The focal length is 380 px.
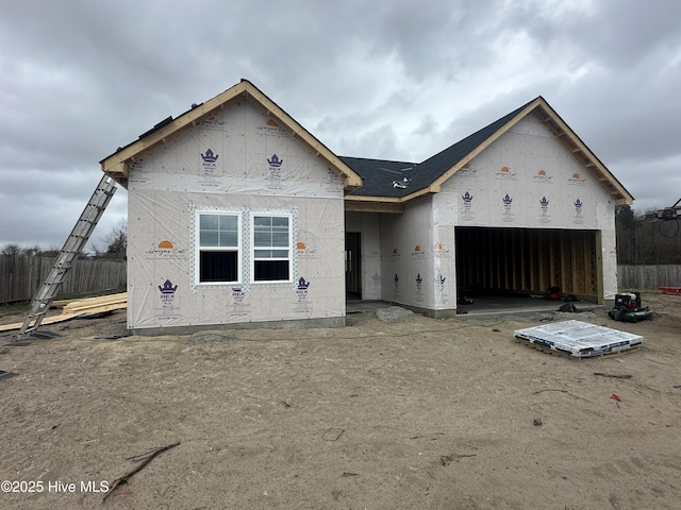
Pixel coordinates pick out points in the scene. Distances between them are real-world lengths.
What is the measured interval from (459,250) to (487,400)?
1740 cm

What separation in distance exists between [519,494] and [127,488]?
10.4 feet

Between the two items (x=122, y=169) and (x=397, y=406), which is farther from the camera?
(x=122, y=169)

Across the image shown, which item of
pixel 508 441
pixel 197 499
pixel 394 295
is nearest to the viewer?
pixel 197 499

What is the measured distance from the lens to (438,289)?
36.9ft

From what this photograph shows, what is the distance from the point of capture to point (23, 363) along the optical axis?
628cm

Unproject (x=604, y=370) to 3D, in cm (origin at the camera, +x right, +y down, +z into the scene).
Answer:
(463, 202, 658)

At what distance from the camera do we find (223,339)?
793 cm

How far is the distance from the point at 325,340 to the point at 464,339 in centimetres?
325

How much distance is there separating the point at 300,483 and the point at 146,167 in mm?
7729

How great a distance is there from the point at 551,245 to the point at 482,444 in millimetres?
14636

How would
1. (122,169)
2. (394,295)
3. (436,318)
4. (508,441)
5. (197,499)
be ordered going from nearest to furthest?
(197,499) → (508,441) → (122,169) → (436,318) → (394,295)

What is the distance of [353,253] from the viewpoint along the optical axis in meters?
16.1

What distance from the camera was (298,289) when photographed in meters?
9.39

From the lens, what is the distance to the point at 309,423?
4.33 meters

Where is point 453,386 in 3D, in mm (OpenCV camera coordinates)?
(1730, 2006, 5738)

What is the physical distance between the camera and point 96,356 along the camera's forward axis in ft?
21.9

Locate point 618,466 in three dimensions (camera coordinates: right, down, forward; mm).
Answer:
(2577, 1966, 3480)

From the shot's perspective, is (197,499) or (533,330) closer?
(197,499)

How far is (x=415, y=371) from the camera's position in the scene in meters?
6.37

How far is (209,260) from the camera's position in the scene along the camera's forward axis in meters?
8.84

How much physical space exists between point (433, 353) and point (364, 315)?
429 cm

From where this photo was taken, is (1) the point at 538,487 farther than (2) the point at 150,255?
No
